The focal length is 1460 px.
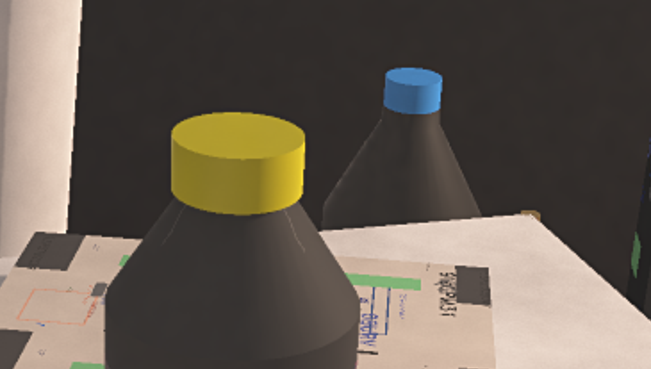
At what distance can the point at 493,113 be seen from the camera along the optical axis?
115.0 centimetres

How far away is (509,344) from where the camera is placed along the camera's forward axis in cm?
52.8

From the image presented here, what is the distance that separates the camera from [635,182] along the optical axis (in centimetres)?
115.7

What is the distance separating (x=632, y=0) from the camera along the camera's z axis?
1.105m

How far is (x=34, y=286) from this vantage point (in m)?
0.509

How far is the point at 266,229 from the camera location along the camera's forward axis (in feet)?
1.056

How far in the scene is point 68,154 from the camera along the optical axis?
0.724m
